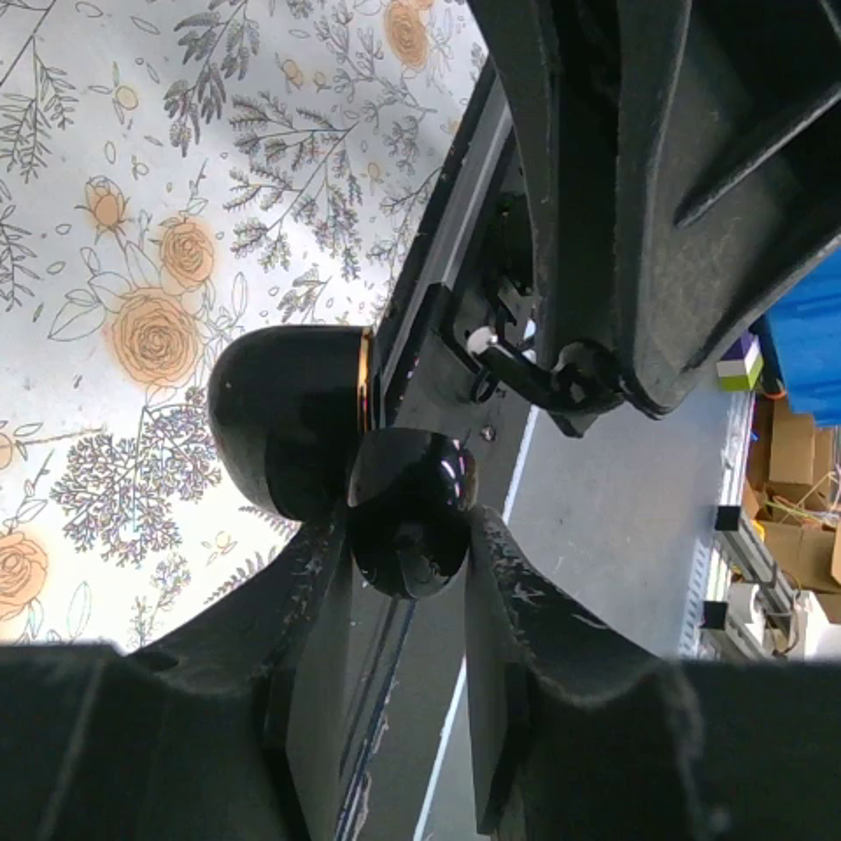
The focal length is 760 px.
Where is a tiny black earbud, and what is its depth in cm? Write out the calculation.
Pixel: (410, 491)
Edges: (349, 506), (466, 521)
Size in pixels = √((466 - 349)² + (521 - 506)²) = 118 px
Actual size ≈ 1.9 cm
Distance from the camera = focal length × actual size / size in pixels = 760 × 1.9 / 118 = 12.2 cm
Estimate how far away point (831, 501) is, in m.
3.52
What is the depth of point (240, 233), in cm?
34.6
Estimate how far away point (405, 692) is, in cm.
41.3
